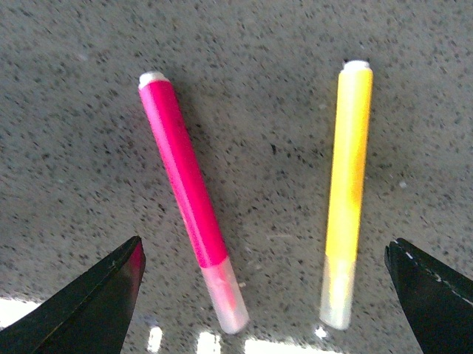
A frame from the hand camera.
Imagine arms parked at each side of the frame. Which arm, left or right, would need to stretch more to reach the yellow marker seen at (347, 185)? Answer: left
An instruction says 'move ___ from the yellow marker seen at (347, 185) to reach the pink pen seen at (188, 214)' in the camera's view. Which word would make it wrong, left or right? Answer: right
